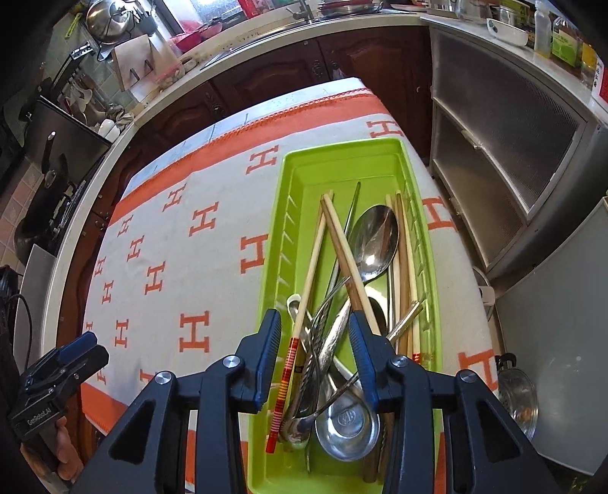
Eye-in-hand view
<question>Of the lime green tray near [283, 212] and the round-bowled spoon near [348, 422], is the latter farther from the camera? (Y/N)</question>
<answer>N</answer>
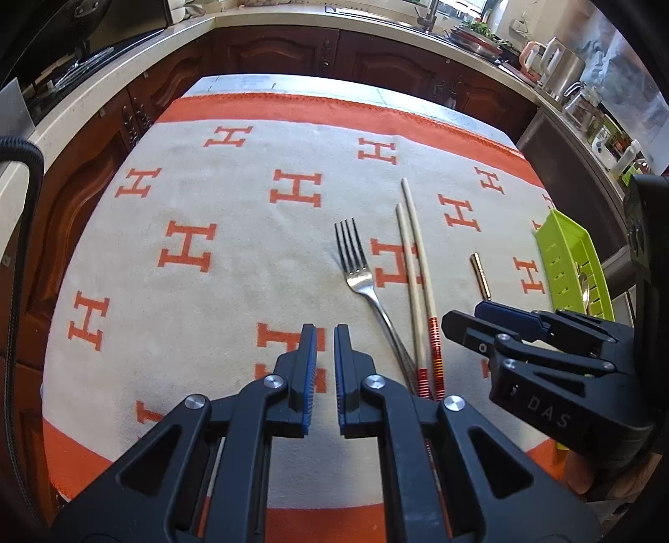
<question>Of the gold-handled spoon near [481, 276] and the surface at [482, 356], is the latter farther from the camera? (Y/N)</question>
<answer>N</answer>
